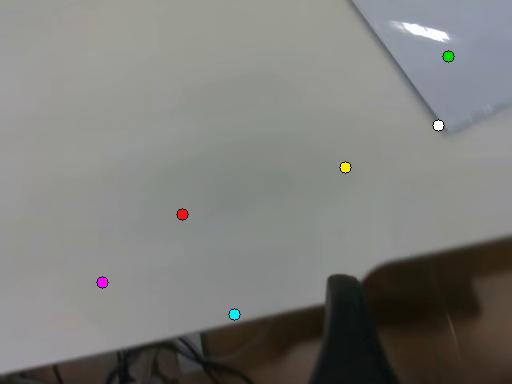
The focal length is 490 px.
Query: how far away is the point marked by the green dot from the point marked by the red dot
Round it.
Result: 0.32m.
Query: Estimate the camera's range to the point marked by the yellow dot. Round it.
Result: 0.49m.
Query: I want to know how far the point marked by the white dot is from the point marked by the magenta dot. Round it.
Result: 0.37m.
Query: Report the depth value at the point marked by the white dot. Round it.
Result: 0.50m.
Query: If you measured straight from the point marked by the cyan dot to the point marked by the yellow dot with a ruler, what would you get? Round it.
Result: 0.18m.
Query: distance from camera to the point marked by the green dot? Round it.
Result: 0.52m.
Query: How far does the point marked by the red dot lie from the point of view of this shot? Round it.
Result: 0.49m.
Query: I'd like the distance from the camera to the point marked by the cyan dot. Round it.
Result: 0.45m.
